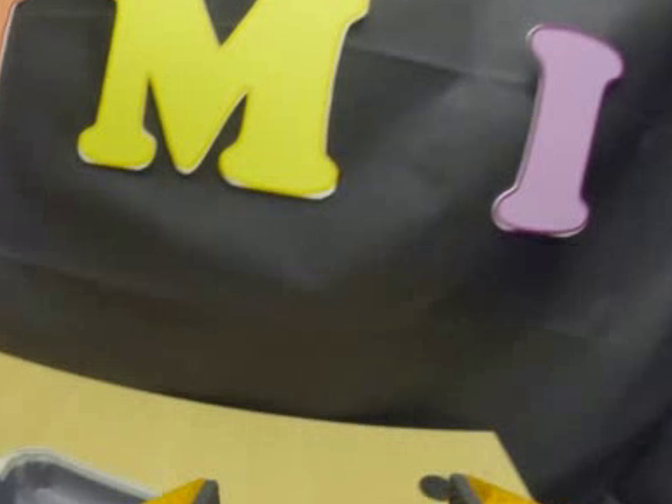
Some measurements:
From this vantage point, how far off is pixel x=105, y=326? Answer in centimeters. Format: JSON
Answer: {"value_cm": 77.9}
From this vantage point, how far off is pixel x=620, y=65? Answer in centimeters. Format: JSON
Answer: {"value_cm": 70.6}
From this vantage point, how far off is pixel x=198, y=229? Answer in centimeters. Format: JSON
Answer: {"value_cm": 73.6}
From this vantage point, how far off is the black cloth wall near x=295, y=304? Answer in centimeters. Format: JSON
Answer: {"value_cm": 77.2}
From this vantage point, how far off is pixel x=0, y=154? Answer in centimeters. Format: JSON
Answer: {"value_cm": 68.2}
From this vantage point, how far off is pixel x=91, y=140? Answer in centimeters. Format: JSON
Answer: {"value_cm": 70.4}
